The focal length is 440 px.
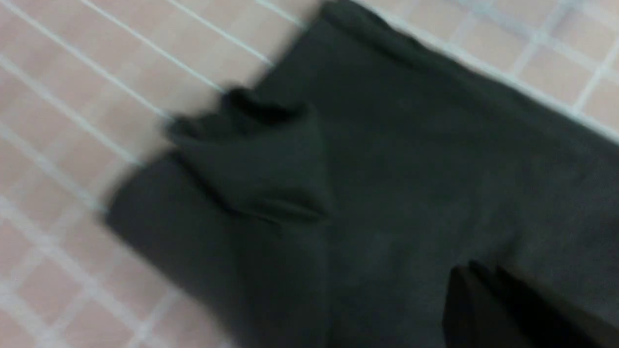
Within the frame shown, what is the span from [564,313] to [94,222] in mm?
300

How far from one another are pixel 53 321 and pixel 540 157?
321mm

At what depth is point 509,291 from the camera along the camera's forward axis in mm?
93

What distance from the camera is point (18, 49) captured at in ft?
1.198

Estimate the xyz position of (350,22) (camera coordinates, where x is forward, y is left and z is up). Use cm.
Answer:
(32.2, -2.9, 10.9)

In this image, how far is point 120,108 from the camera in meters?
0.336

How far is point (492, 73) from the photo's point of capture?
1.004ft

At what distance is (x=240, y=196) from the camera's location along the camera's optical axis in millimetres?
281

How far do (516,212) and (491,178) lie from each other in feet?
0.079

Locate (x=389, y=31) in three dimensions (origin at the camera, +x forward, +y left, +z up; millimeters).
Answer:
(316, -56, 101)

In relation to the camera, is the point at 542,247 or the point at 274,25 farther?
the point at 274,25

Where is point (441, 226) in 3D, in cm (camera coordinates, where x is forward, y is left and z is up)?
(26.2, -7.8, -3.1)

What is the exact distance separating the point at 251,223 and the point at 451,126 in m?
0.142

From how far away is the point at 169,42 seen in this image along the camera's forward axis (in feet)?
1.144

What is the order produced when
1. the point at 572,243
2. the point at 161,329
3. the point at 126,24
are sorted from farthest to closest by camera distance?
1. the point at 126,24
2. the point at 161,329
3. the point at 572,243

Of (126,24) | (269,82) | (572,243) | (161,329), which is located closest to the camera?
(572,243)

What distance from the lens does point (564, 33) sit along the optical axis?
1.014ft

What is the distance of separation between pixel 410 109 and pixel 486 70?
0.205ft

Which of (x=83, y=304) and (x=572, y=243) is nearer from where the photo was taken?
(x=572, y=243)

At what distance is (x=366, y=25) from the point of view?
0.319 metres

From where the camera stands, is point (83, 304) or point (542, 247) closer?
point (542, 247)

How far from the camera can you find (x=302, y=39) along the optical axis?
32.5cm

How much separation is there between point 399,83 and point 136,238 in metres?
0.202
